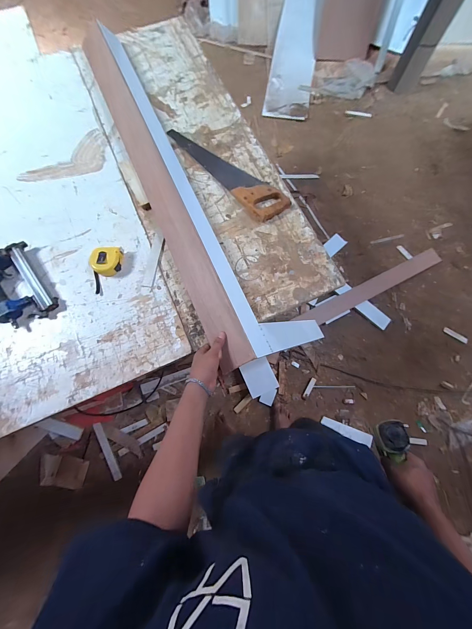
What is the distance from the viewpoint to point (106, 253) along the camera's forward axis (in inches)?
27.04

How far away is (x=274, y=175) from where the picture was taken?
796 mm

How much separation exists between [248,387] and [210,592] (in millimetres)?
1162

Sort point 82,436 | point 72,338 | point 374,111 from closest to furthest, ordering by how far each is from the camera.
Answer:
1. point 72,338
2. point 82,436
3. point 374,111

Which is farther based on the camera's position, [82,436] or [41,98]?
[82,436]

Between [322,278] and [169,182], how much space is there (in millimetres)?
495

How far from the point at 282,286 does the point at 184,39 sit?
41.71 inches

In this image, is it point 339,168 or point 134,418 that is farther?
point 339,168

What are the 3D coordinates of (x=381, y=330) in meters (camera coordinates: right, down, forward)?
(0.826, 0.092, 1.474)

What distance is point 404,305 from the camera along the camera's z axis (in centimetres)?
154.1

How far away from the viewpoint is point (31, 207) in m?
0.783

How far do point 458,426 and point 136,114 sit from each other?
1935mm

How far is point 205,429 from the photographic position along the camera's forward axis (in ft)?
4.456

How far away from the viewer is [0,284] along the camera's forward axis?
681 millimetres

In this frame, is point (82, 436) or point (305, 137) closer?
point (82, 436)

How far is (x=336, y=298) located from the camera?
4.934ft

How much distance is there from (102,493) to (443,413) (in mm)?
1817

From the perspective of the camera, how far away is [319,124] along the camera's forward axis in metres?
1.929

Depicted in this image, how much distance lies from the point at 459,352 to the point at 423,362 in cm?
20.5

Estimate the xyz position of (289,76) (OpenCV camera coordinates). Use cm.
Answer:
(44.3, -196.1, 214.2)

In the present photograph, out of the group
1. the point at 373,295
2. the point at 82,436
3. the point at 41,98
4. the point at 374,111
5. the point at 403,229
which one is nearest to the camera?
the point at 41,98

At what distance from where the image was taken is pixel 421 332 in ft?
4.914

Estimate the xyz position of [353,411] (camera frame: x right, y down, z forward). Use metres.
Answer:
(0.614, 0.506, 1.362)
